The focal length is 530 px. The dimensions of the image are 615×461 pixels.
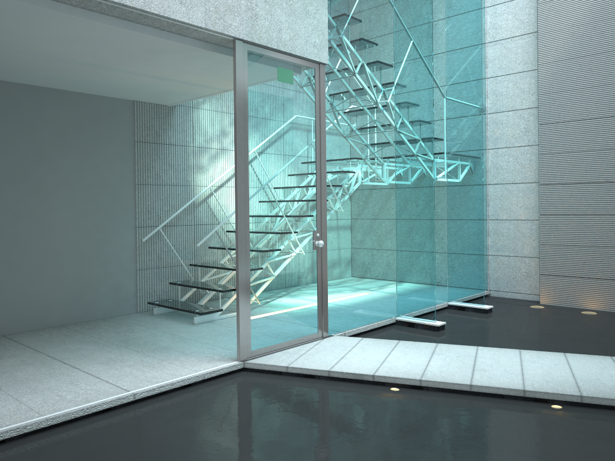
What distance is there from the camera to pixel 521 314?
5040mm

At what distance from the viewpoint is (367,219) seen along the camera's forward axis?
173 inches

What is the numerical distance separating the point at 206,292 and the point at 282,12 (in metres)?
3.09

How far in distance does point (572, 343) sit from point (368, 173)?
79.1 inches

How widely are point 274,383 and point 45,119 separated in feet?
9.69

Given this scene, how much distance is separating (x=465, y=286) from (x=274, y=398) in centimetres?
297

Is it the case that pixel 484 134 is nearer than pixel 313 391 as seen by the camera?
No

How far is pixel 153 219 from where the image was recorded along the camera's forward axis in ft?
16.9

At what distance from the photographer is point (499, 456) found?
2.19 m

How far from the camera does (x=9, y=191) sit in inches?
166

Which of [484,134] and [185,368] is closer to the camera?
[185,368]

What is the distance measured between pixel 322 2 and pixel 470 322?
2.97 meters

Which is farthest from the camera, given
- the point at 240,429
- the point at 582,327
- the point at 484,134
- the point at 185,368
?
the point at 484,134

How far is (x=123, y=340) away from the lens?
13.0 feet

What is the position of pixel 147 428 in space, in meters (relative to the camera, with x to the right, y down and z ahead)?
(-0.75, 1.02, 2.51)

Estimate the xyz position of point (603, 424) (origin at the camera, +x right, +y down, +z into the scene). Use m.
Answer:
(1.39, 1.00, 2.49)

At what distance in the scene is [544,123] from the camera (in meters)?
5.47

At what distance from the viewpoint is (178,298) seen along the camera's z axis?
211 inches

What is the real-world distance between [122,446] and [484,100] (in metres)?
5.19

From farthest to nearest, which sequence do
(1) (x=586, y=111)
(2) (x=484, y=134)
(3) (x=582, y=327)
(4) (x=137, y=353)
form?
(2) (x=484, y=134) > (1) (x=586, y=111) > (3) (x=582, y=327) > (4) (x=137, y=353)

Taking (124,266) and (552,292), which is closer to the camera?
(124,266)

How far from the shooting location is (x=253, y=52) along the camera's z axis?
3473mm

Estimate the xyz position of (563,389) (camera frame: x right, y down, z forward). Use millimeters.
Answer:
(1346, 934, 2803)
